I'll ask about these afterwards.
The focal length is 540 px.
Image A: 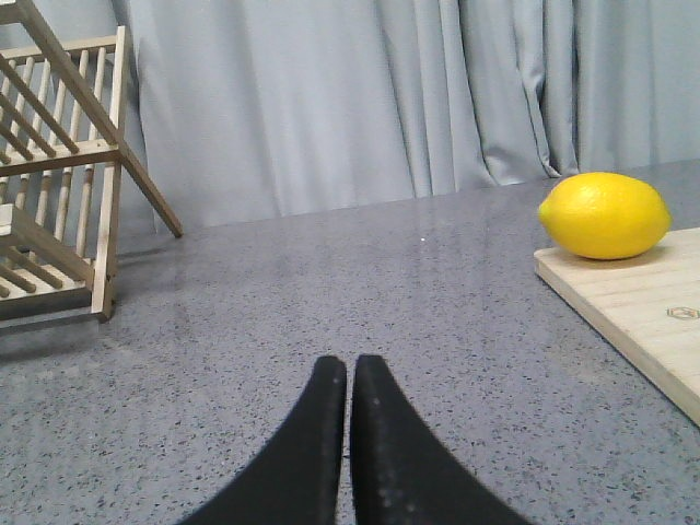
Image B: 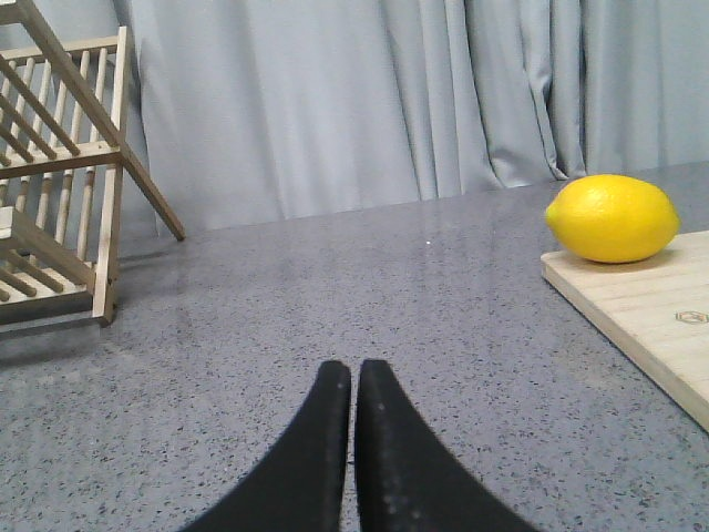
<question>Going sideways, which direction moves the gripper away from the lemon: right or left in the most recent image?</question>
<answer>left</answer>
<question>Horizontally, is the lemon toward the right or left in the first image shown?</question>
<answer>right</answer>
